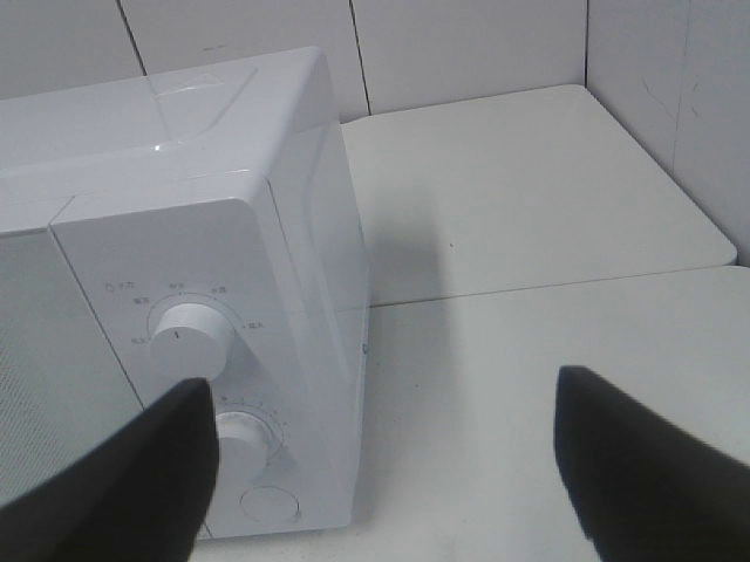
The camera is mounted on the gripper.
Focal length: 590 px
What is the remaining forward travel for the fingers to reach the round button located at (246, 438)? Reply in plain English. The approach-axis offset between the TCP and the round button located at (246, 438) is 15.7cm.
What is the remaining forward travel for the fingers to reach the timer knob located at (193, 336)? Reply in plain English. The approach-axis offset between the TCP and the timer knob located at (193, 336) is 14.1cm.
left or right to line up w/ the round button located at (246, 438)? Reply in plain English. In this image, the round button located at (246, 438) sits on the gripper's left.
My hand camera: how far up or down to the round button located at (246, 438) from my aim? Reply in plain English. From the hand camera's perspective, the round button located at (246, 438) is offset from the gripper centerline by 12.7cm down.
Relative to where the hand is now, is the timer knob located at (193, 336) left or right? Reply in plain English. The side of the gripper that the timer knob located at (193, 336) is on is the left.
